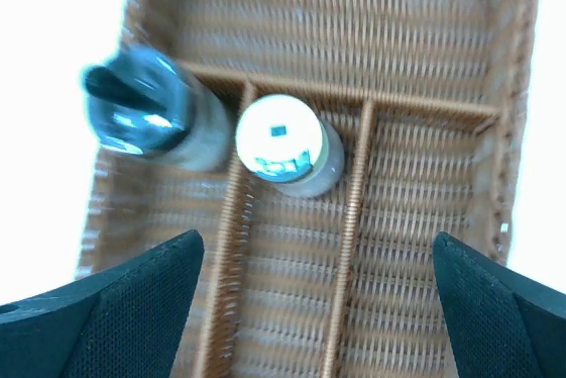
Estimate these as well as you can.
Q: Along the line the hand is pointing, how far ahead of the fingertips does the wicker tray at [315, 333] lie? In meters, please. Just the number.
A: 0.03
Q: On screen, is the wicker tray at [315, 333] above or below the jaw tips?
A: below
